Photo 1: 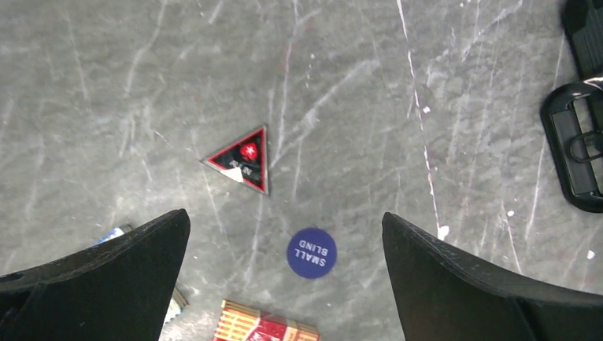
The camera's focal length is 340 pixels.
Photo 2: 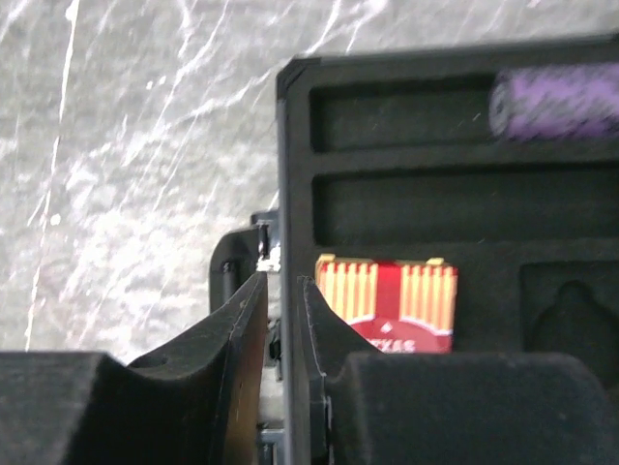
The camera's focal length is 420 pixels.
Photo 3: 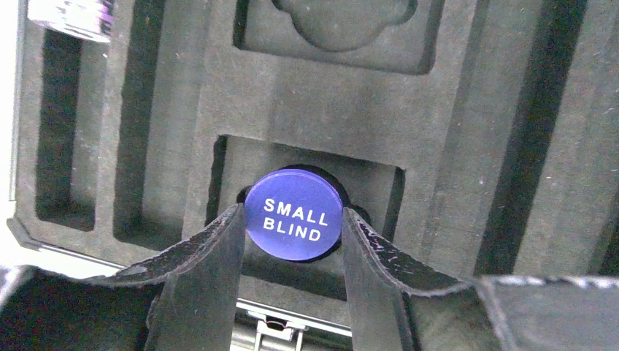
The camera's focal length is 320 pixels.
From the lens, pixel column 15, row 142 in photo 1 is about 11 in away.
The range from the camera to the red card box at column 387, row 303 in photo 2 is 8 in.
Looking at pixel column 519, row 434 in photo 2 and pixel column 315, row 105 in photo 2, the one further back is pixel column 315, row 105 in photo 2.
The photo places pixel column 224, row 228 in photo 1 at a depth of 12 in.
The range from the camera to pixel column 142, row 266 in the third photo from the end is 4 in.
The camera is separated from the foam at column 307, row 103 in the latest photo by 6 in.
